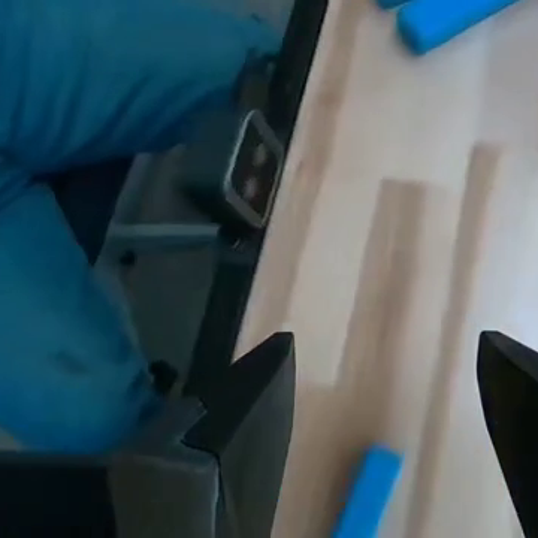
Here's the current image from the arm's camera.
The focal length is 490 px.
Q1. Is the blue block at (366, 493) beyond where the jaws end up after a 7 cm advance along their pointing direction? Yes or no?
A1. No.

